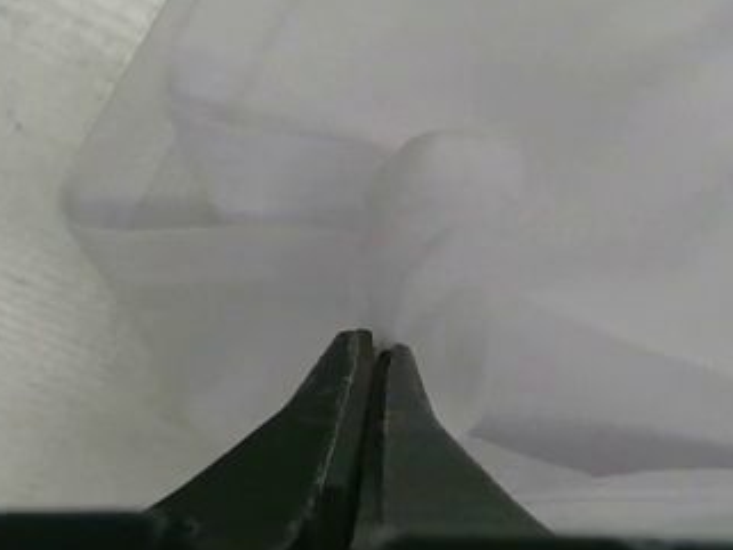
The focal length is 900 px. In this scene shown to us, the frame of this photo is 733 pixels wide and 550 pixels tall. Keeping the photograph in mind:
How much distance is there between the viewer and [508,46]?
0.742 ft

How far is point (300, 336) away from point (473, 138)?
0.221 ft

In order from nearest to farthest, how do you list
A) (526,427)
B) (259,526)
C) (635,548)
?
(635,548)
(259,526)
(526,427)

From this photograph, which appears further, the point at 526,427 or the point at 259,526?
the point at 526,427

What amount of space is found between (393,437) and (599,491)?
17.5 centimetres

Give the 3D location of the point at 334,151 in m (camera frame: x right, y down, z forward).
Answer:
(-0.008, -0.031, 0.223)

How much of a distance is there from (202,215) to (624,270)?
0.372ft

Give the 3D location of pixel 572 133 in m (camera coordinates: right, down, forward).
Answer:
(0.054, -0.037, 0.233)

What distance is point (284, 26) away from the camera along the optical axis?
0.216m

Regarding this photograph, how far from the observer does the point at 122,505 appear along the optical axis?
0.754 ft

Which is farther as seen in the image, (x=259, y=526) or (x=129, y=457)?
(x=129, y=457)

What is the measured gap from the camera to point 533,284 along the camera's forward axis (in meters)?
0.239

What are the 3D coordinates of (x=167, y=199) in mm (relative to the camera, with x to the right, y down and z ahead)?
(-48, -18, 218)

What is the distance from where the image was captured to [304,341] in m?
0.231

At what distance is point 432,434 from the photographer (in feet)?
0.331

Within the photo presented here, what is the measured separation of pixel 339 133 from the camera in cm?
22.2

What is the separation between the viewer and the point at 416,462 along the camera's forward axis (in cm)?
9.2

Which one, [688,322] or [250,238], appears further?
[688,322]

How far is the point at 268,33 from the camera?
0.707 ft

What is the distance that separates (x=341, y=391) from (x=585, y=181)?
141 mm

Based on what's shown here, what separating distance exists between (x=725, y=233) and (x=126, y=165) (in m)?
0.161

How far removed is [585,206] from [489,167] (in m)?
0.029

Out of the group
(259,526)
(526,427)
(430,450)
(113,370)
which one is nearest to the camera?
(259,526)
